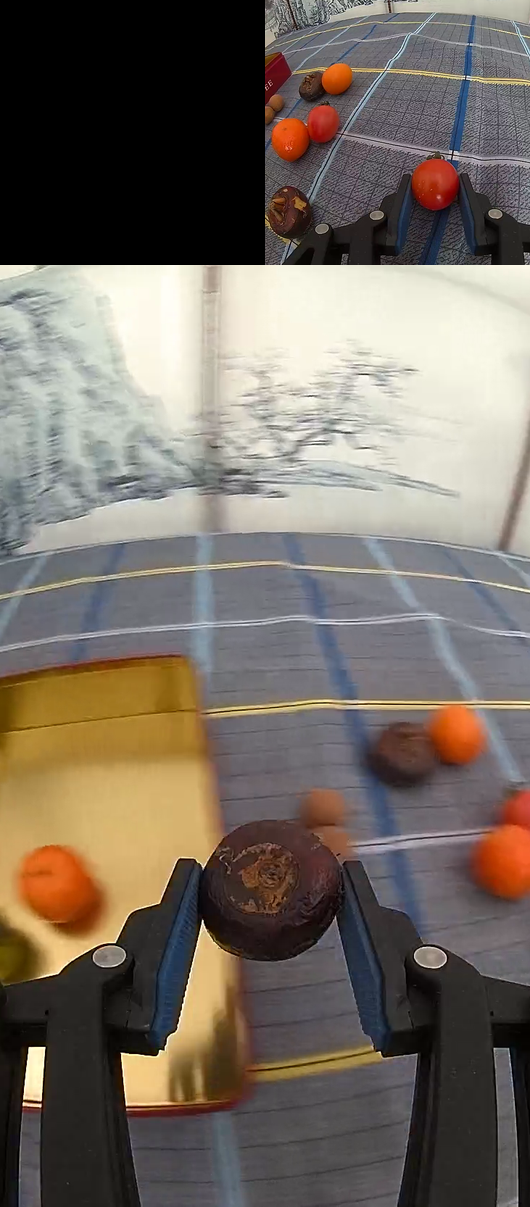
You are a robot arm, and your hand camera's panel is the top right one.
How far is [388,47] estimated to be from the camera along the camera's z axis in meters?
0.286

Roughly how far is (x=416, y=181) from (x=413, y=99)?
10.3 cm

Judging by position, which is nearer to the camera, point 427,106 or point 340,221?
point 340,221

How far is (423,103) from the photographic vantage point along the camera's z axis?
0.181 meters

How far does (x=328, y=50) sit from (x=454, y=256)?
0.384m

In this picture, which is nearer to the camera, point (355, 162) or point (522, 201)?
point (522, 201)

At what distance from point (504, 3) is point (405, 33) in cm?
37.2

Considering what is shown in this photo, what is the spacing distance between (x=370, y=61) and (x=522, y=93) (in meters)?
0.212

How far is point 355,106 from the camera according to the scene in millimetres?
197

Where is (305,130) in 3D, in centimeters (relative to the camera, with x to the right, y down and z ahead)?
(-8.7, -0.2, 15.9)

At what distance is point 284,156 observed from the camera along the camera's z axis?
5.80 inches

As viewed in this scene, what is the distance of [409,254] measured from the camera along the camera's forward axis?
3.82 inches

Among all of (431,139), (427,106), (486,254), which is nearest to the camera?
(486,254)

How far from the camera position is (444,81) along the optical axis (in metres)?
0.200

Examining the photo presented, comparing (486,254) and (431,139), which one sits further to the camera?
(431,139)

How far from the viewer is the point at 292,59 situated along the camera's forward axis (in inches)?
14.46

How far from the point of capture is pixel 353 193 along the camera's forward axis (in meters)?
0.133

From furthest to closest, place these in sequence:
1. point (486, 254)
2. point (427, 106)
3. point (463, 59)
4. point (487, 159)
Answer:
1. point (463, 59)
2. point (427, 106)
3. point (487, 159)
4. point (486, 254)

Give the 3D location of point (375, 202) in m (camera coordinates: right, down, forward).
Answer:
(-0.017, 0.050, 0.125)

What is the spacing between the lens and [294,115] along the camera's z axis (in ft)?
0.695

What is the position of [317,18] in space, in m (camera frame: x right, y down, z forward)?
(-0.378, -0.489, 0.648)

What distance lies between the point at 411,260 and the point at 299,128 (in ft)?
0.459

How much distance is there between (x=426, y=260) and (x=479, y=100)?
15.1 cm
